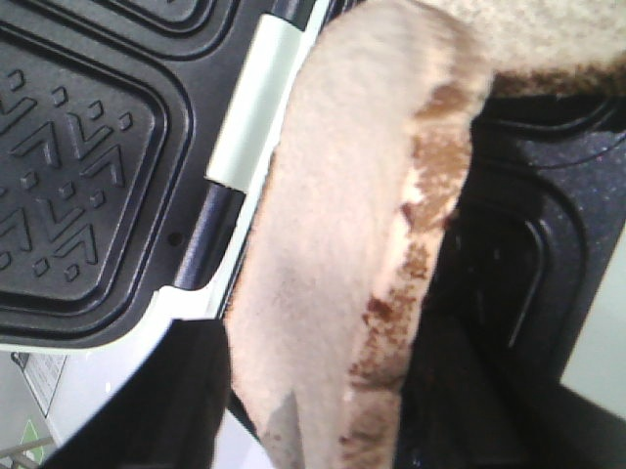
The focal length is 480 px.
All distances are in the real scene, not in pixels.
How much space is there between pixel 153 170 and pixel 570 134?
0.513ft

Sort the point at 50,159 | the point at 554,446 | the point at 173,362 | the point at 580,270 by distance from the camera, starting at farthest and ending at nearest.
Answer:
the point at 50,159 → the point at 580,270 → the point at 173,362 → the point at 554,446

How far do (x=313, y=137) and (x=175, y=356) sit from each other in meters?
0.054

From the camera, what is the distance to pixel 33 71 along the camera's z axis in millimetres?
180

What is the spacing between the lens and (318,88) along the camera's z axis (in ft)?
0.338

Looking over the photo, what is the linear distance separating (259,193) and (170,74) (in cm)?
6.4

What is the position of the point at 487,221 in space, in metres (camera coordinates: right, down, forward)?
(0.052, -0.001, 0.142)

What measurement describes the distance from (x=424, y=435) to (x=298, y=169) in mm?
62

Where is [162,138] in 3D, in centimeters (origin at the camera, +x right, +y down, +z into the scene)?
(-6.2, -3.6, 20.4)

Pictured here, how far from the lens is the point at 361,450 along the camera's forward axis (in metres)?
0.098

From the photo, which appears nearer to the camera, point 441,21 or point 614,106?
point 441,21

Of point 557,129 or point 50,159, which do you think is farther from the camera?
point 50,159

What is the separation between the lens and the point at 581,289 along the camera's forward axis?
121mm

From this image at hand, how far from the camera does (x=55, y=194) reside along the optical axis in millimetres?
192

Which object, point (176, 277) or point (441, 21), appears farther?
point (176, 277)

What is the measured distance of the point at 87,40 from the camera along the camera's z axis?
0.187 metres

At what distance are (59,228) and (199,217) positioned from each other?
0.182 feet

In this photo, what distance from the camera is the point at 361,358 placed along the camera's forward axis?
0.094 meters

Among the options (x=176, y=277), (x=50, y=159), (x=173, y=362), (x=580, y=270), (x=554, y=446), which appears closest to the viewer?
(x=554, y=446)

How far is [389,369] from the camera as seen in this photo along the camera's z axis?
97mm

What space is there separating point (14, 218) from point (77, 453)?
0.142 meters

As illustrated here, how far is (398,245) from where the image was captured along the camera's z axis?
89mm

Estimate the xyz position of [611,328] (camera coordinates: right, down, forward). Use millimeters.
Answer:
(72, 25, 115)
